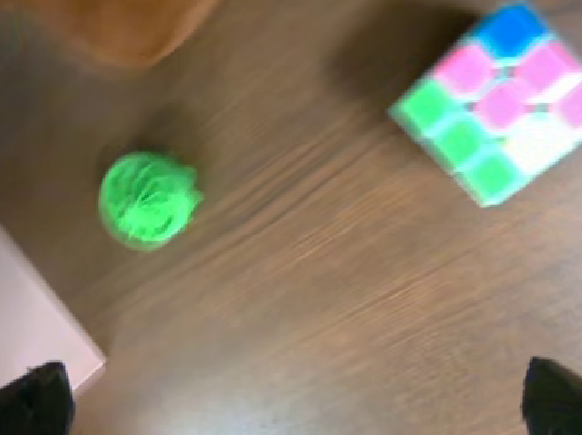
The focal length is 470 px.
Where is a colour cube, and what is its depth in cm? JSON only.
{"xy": [505, 108], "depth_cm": 17.5}
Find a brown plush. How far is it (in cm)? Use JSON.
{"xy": [124, 7], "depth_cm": 20.4}
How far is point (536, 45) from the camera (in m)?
0.167
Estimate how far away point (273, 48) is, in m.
0.247
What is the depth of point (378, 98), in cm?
24.0
